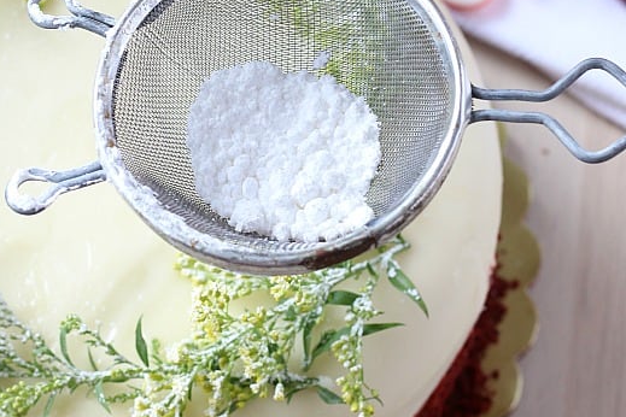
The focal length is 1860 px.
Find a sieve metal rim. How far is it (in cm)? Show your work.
Position in the image: (256, 245)
Opposite edges: (100, 154), (462, 68)
Size in pixels = sqrt((462 - 100)**2 + (154 - 68)**2) = 372 px
True size ~ 9.5 cm
Depth = focal length * true size / size in pixels = 1860 * 9.5 / 372 = 47.5 cm
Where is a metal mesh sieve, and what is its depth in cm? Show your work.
Position in the image: (292, 42)
Opposite edges: (113, 78), (442, 57)
Size in pixels = sqrt((442 - 113)**2 + (78 - 57)**2) = 330 px
True size ~ 9.2 cm
Depth = focal length * true size / size in pixels = 1860 * 9.2 / 330 = 51.9 cm
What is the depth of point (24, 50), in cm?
56.2
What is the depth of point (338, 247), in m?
0.459
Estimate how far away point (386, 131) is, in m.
0.511
